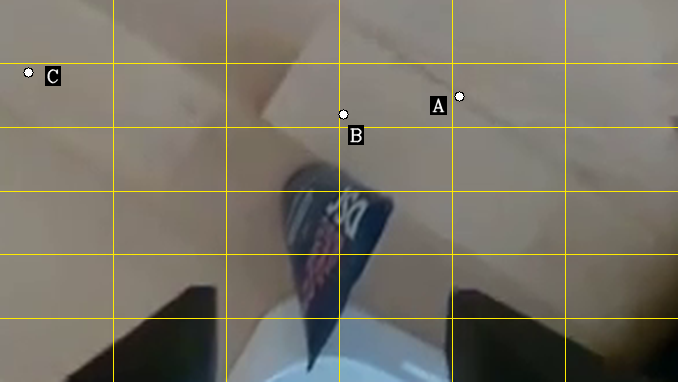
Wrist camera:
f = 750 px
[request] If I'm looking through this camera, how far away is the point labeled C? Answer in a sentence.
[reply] I'd say 10.2 inches.
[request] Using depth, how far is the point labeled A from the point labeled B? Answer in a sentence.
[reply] I get 1.7 inches.
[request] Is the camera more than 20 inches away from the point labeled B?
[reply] nope
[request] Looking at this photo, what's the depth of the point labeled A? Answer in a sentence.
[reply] That's 11.0 inches.
